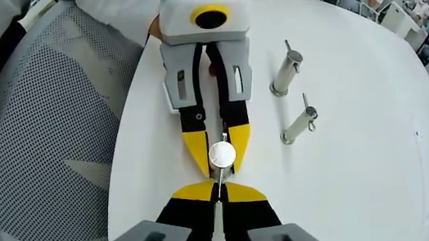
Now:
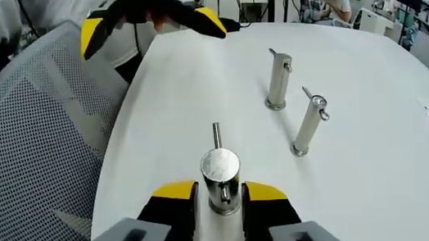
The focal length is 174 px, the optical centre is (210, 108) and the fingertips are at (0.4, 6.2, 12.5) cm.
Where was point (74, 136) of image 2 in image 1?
[87, 88]
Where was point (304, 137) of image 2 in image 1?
[294, 132]
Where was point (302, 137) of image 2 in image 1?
[292, 131]
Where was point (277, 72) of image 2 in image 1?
[286, 65]
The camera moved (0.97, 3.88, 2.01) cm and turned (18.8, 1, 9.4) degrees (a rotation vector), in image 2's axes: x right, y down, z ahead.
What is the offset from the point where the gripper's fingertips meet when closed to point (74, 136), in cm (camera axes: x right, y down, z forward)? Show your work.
Match in image 1: (87, 88)
Lens distortion: too large to triangulate
Estimated depth ≈ 16.7 cm
Right of the camera ≈ -17.1 cm
Down from the camera ≈ 3.5 cm
From the fingertips = (right, down, depth) - fingertips = (-17.1, 3.5, 16.7) - (0.4, 6.2, 12.5) = (-17.5, -2.7, 4.2) cm
Would the fingertips close on that exact spot? no
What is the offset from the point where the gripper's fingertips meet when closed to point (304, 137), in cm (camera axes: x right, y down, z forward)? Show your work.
Match in image 1: (294, 132)
Lens distortion: large, but it has little effect on this depth
Corrected for the turn = (294, 132) rotated by (-18.8, -1, -9.4) degrees = (306, 179)
Disparity in y = 179 - 137 = 42 px
Pixels from centre = 179 - 108 = 71 px
Depth = (focal length * move down - pixels from centre * move ahead) / disparity = (174 * 3.88 - 71 * 2.01) / 42 = (675.12 - 142.71) / 42 = 532.41 / 42 = 12.7 cm
Right of the camera ≈ 7.8 cm
Down from the camera ≈ 2.3 cm
From the fingertips = (right, down, depth) - fingertips = (7.8, 2.3, 12.7) - (0.4, 6.2, 12.5) = (7.4, -3.9, 0.2) cm
Would the fingertips close on that exact spot? no
